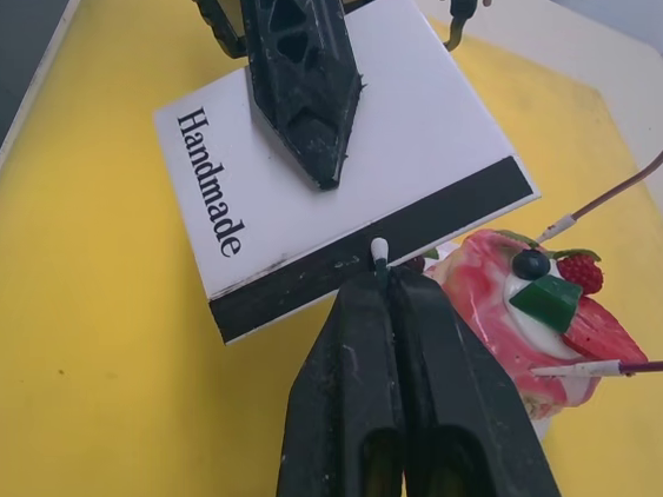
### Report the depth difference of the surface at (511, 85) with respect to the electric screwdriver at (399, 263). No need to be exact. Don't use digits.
Not found.

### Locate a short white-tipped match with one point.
(379, 250)

